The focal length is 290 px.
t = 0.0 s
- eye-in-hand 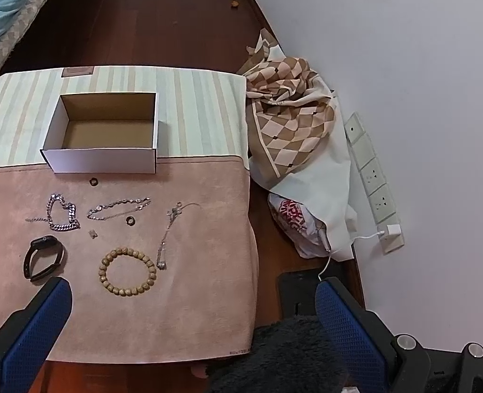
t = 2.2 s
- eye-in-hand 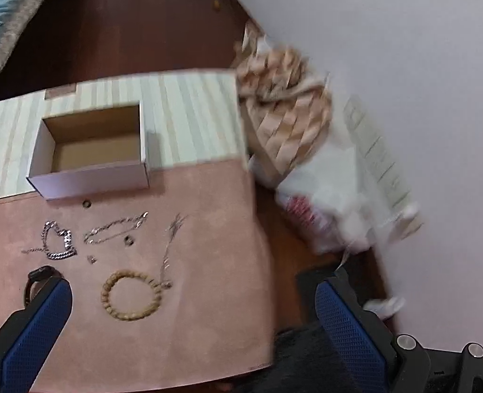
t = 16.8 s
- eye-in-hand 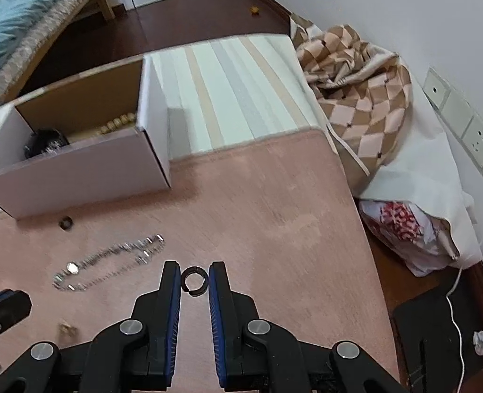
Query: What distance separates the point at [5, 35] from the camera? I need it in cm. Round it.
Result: 54
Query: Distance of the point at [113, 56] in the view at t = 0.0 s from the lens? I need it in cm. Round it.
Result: 120
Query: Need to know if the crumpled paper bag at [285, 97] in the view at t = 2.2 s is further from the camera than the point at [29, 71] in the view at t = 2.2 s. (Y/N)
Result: N
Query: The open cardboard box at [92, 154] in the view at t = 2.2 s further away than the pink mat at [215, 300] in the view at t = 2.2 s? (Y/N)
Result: Y
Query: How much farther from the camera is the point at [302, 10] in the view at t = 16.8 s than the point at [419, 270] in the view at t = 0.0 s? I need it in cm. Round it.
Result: 53
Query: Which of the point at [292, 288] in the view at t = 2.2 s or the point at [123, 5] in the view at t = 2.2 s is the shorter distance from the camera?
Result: point at [292, 288] in the view at t = 2.2 s
